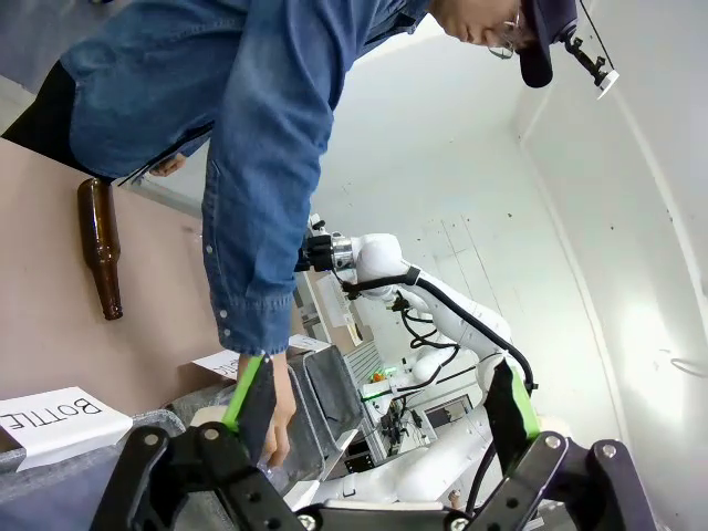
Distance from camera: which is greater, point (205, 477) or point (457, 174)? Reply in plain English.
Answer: That's point (457, 174).
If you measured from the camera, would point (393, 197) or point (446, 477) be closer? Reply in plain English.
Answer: Point (446, 477) is the nearer one.
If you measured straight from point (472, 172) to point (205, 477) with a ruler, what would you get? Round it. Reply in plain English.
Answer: Around 3.7 m.
